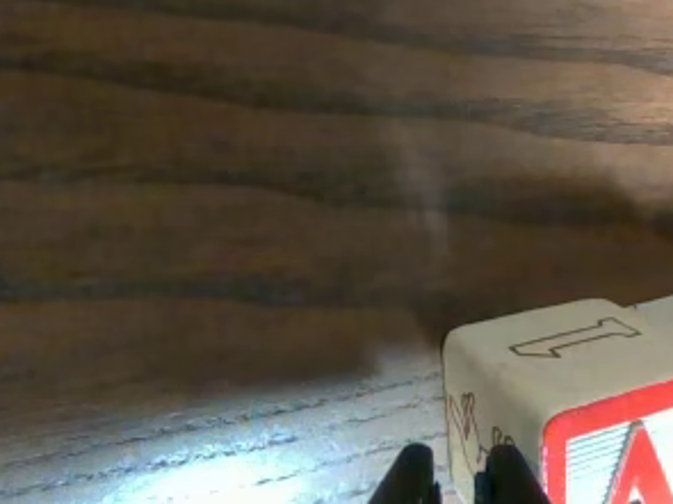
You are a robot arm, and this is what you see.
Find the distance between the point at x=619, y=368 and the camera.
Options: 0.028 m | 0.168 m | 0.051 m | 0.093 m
0.093 m
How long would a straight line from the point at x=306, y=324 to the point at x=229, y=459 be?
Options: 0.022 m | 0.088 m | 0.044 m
0.022 m
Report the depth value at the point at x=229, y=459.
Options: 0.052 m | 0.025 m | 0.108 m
0.108 m
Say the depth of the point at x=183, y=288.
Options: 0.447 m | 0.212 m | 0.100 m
0.100 m
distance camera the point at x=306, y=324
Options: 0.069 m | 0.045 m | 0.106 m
0.106 m
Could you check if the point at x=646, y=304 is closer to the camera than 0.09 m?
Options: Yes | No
No
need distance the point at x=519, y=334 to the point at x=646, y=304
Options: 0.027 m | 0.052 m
0.027 m
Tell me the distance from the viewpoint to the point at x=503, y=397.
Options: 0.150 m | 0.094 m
0.094 m
